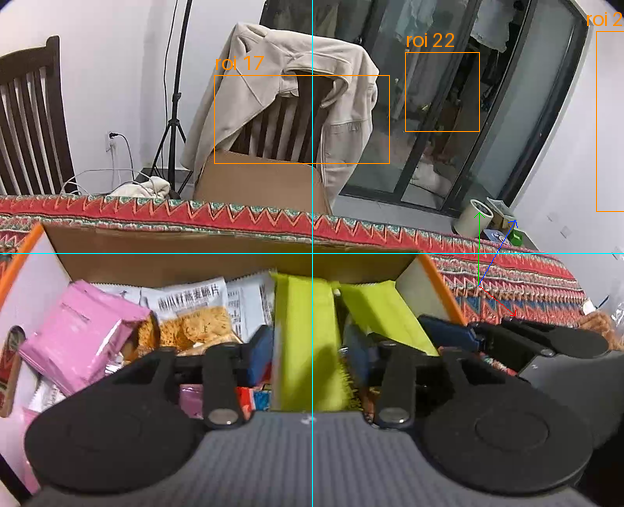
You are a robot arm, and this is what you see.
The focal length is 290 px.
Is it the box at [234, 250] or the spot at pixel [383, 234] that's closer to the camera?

box at [234, 250]

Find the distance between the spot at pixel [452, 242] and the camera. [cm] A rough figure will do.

40

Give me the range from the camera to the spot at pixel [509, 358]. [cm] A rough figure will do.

13

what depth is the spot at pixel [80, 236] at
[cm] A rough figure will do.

17

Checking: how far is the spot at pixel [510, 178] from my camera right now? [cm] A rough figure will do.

193

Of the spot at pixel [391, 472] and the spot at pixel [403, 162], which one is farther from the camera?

spot at pixel [403, 162]

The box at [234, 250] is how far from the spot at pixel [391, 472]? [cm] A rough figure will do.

18

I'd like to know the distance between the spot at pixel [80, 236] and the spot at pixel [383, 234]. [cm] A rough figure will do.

33

